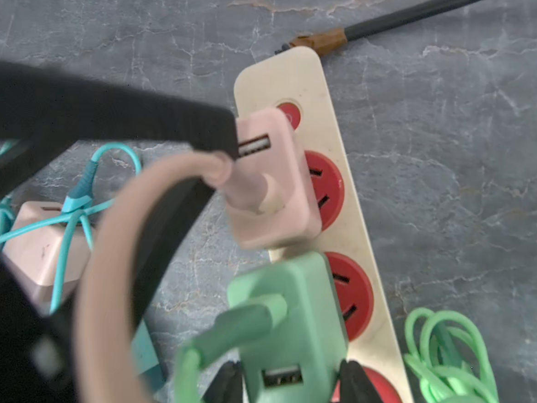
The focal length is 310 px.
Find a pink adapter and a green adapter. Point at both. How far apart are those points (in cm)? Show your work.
Pink adapter: at (285, 221), depth: about 9.3 cm
Green adapter: at (291, 363), depth: about 8.6 cm
Difference across the image: about 3.7 cm
Depth difference = 9.3 - 8.6 = 0.7 cm
Distance = sqrt(difference across the image^2 + depth difference^2) = sqrt(3.7^2 + 0.7^2) = 3.8 cm
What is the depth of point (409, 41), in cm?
16.6
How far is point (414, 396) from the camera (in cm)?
14.0
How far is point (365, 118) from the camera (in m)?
0.167
